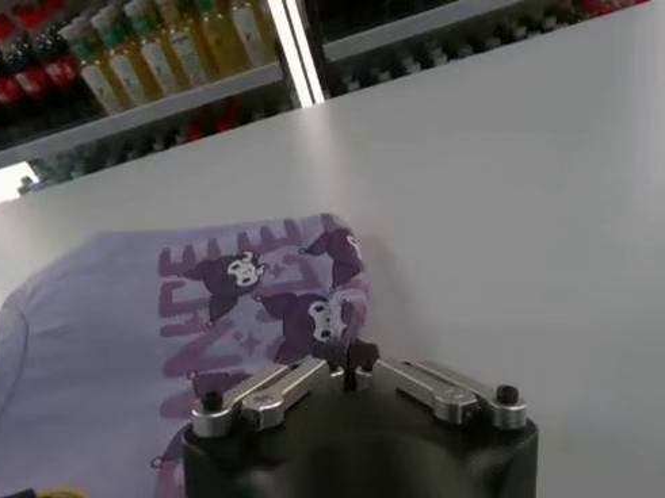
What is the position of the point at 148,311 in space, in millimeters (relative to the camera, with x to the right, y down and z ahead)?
(-125, 43, 300)

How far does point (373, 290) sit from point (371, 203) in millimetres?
87

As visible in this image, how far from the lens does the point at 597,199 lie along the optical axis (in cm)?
26.3

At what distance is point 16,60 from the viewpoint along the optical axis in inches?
37.85

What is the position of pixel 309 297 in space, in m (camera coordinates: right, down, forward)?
(-0.014, 0.028, 0.262)

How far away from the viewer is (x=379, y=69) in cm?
117.4

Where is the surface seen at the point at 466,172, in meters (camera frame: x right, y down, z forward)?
(0.097, -0.055, 0.321)

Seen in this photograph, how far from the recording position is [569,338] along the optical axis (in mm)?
201

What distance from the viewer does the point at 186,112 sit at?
48.97 inches

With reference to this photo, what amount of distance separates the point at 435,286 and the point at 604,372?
0.09m

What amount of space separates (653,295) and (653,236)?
43mm

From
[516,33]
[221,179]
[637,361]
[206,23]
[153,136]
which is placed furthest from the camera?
[153,136]

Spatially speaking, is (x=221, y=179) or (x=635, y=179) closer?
(x=635, y=179)

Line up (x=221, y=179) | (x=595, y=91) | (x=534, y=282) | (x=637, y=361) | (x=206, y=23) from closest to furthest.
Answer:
1. (x=637, y=361)
2. (x=534, y=282)
3. (x=595, y=91)
4. (x=221, y=179)
5. (x=206, y=23)

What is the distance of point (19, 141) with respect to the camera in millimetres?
1065

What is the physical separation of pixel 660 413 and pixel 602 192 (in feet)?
0.47

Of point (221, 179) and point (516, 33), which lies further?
point (516, 33)

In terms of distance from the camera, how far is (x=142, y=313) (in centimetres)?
30.0

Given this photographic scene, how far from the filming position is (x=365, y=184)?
34.7 centimetres

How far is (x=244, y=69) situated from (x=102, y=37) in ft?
1.00

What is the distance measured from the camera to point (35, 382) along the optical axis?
0.919ft

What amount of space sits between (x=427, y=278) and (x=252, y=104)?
43.09 inches

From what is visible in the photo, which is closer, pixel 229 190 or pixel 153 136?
pixel 229 190
